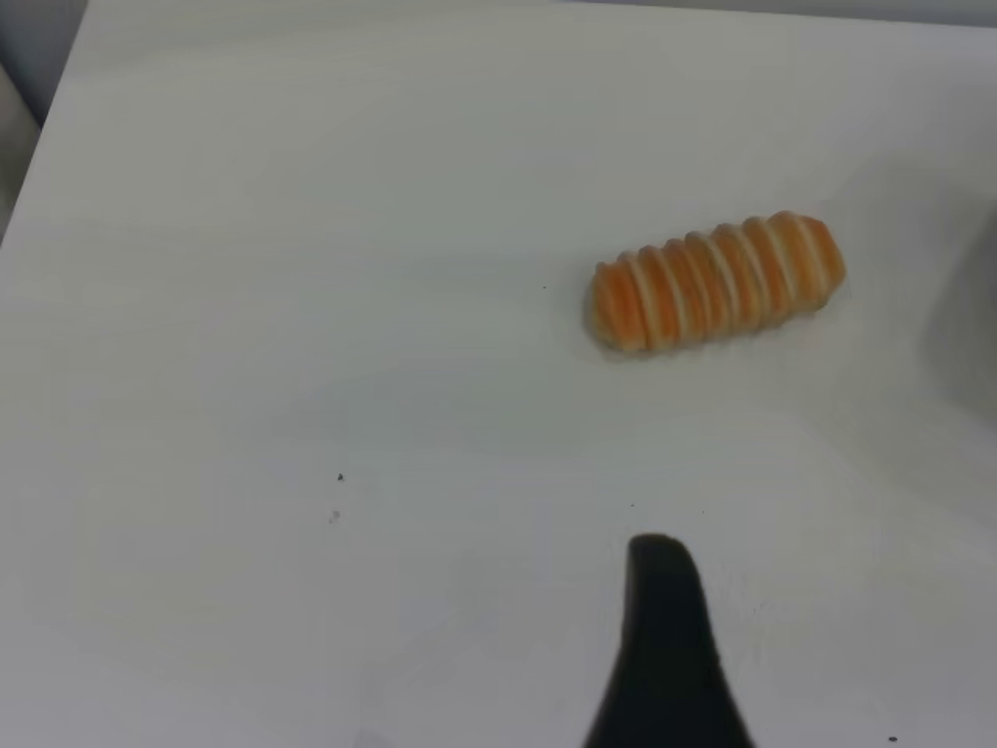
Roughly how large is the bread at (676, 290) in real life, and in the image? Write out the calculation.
Real size ≈ 14.6 cm
Edge pixels: (589, 310), (840, 254)
Size in the image = sqrt((840 - 589)^2 + (310 - 254)^2) = 257 px
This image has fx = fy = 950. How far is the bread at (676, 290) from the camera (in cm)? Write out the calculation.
Distance from the camera = focal length * real size / size in the image = 950 * 14.6 / 257 = 54.0 cm
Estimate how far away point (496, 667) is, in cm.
46.1
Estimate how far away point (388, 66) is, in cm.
63.3
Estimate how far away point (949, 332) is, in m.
0.556
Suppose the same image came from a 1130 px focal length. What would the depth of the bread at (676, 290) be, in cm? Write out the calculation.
Distance from the camera = focal length * real size / size in the image = 1130 * 14.6 / 257 = 64.2 cm
